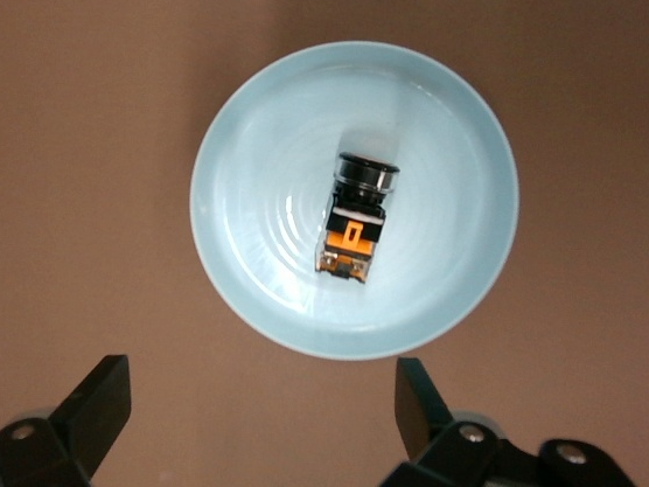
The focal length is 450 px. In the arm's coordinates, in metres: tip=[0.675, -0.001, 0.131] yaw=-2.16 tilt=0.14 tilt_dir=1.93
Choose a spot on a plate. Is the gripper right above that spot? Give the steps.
Plate: pixel (253, 265)
Spot straight below the gripper: (291, 272)
Gap right in the picture: about -0.023 m
Gap up in the picture: about 0.005 m
Picture right, in the arm's axes = (cos(yaw), sin(yaw)) = (cos(-2.16), sin(-2.16)) = (-0.556, -0.831)
Picture up, in the arm's axes = (-sin(yaw), cos(yaw)) = (0.831, -0.556)
Move = gap right * picture right + gap up * picture up = -0.023 * (-0.556, -0.831) + 0.005 * (0.831, -0.556) = (0.017, 0.016) m
Target = tip + move = (0.675, -0.001) + (0.017, 0.016) = (0.692, 0.015) m
Length of the move = sqrt(0.017^2 + 0.016^2) = 0.023 m
Lined up (within 0.02 m)? 0.023 >= 0.02, so no
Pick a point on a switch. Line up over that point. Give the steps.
Switch: pixel (356, 218)
Spot straight below the gripper: (291, 272)
Gap right in the picture: about 0.039 m
Gap up in the picture: about 0.041 m
Picture right, in the arm's axes = (cos(yaw), sin(yaw)) = (cos(-2.16), sin(-2.16)) = (-0.556, -0.831)
Picture up, in the arm's axes = (-sin(yaw), cos(yaw)) = (0.831, -0.556)
Move = gap right * picture right + gap up * picture up = 0.039 * (-0.556, -0.831) + 0.041 * (0.831, -0.556) = (0.012, -0.055) m
Target = tip + move = (0.675, -0.001) + (0.012, -0.055) = (0.687, -0.056) m
Length of the move = sqrt(0.012^2 + (-0.055)^2) = 0.056 m
Lined up already (within 0.02 m)? 0.056 >= 0.02, so no
